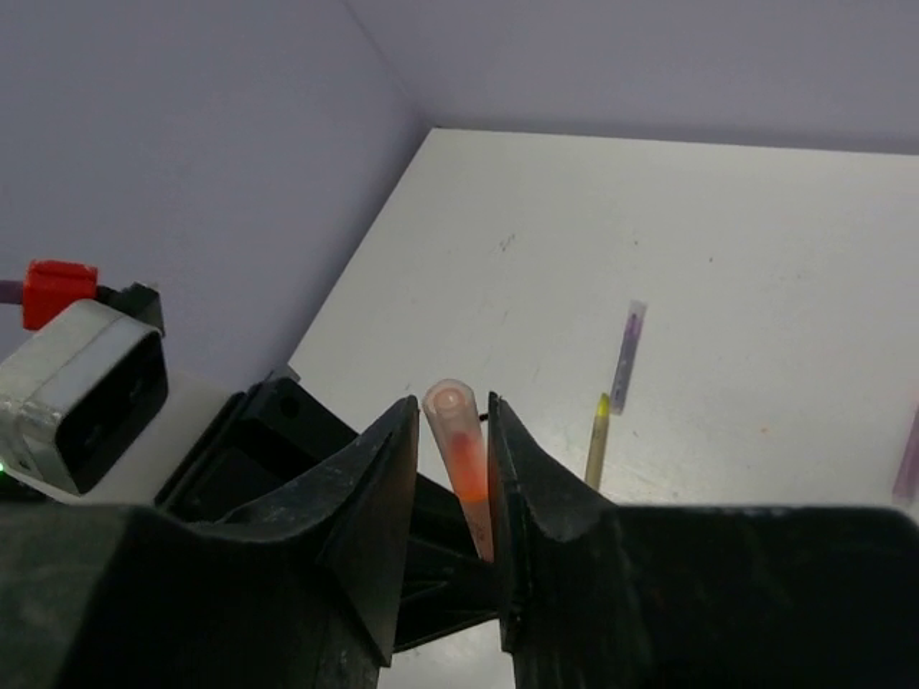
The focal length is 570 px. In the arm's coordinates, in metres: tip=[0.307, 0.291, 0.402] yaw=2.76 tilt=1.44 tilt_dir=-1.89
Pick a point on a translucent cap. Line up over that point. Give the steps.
Translucent cap: pixel (457, 431)
Where the gripper would land: (451, 411)
Gap right in the picture ≈ 0.001 m
Gap up in the picture ≈ -0.005 m
Picture right, in the arm's axes = (cos(yaw), sin(yaw)) = (cos(2.76), sin(2.76)) = (-0.928, 0.372)
Picture up, in the arm's axes = (-sin(yaw), cos(yaw)) = (-0.372, -0.928)
Move = gap right · picture right + gap up · picture up = 0.001 · (-0.928, 0.372) + (-0.005) · (-0.372, -0.928) = (0.001, 0.005) m
Target = tip + move = (0.307, 0.291) + (0.001, 0.005) = (0.308, 0.296) m
Distance to move = √(0.001² + 0.005²) = 0.005 m
Lined up to begin with (within 0.02 m)? 0.005 < 0.02, so yes
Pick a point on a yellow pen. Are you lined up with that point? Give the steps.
Yellow pen: pixel (598, 424)
Where the gripper would land: (451, 411)
Gap right in the picture ≈ -0.067 m (as if seen from straight overhead; perspective puts the point's pixel right of the landing spot)
Gap up in the picture ≈ 0.154 m (as if seen from straight overhead; perspective puts the point's pixel below the landing spot)
Picture right, in the arm's axes = (cos(yaw), sin(yaw)) = (cos(2.76), sin(2.76)) = (-0.928, 0.372)
Picture up, in the arm's axes = (-sin(yaw), cos(yaw)) = (-0.372, -0.928)
Move = gap right · picture right + gap up · picture up = -0.067 · (-0.928, 0.372) + 0.154 · (-0.372, -0.928) = (0.005, -0.168) m
Target = tip + move = (0.307, 0.291) + (0.005, -0.168) = (0.312, 0.123) m
Distance to move = √(0.005² + (-0.168)²) = 0.168 m
Lined up (within 0.02 m)? 0.168 ≥ 0.02, so no
